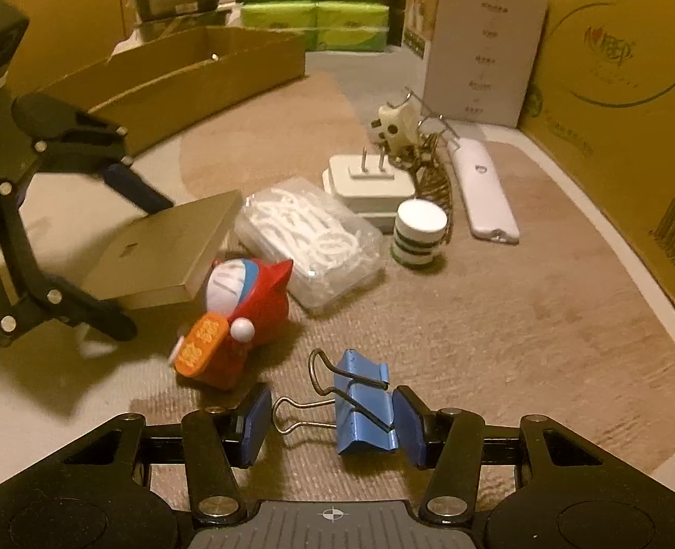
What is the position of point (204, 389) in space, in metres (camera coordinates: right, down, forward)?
(-0.065, 0.055, 0.176)

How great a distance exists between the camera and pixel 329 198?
24.3cm

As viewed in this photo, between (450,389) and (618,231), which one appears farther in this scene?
(618,231)

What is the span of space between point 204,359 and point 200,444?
81 millimetres

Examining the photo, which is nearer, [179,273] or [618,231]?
[179,273]

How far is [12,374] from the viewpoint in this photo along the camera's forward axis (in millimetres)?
166

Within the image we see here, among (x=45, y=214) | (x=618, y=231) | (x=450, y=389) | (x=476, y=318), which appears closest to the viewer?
(x=450, y=389)

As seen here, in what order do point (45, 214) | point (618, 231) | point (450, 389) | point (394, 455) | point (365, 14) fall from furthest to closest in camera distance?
point (365, 14) > point (618, 231) > point (45, 214) > point (450, 389) > point (394, 455)

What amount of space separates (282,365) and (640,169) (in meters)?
0.33

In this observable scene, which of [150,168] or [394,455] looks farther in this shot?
[150,168]

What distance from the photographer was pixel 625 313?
223 millimetres

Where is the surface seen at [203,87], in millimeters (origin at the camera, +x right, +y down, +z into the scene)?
(-143, -204, 371)

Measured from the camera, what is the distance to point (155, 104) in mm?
327

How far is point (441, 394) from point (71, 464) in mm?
162

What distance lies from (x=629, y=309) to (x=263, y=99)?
437 millimetres

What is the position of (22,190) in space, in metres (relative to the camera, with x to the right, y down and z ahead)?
(-0.164, -0.048, 0.152)

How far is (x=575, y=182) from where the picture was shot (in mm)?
351

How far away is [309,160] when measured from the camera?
0.33m

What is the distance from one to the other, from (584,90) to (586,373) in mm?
292

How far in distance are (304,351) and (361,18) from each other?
0.64 meters

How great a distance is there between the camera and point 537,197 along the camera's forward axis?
12.56 inches

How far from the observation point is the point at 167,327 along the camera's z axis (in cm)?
20.0

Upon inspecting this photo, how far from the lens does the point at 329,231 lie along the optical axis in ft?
0.73
